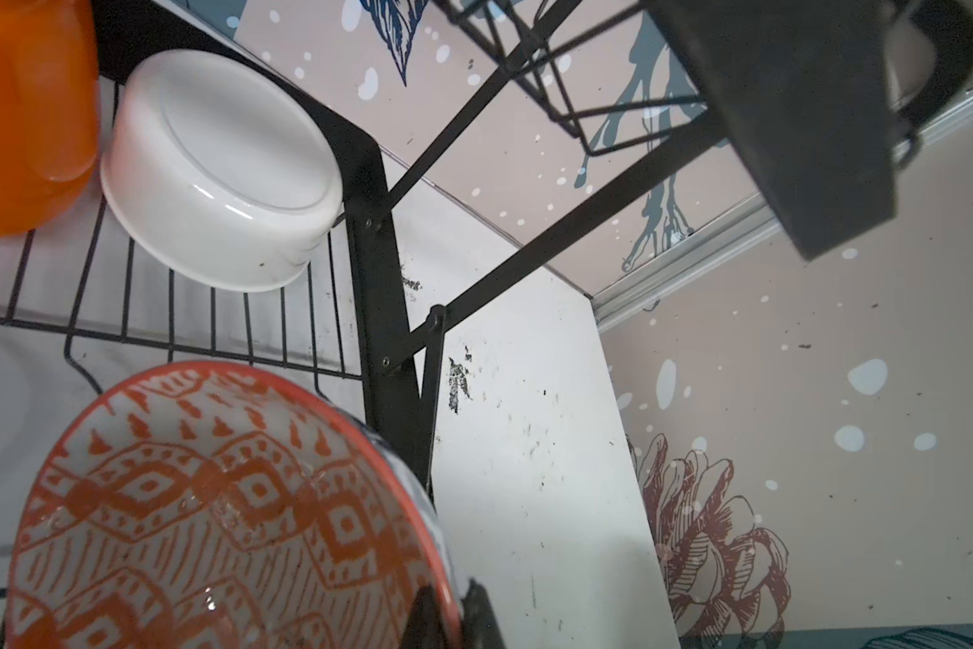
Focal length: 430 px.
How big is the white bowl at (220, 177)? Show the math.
Physical size ≈ 10.7 cm
Opposite edges: (164, 263), (271, 83)
Size in pixels = √((271 − 164)² + (263 − 83)²) = 209 px
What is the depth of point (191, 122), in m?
0.19
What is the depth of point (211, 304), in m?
0.22
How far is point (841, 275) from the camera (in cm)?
47.6
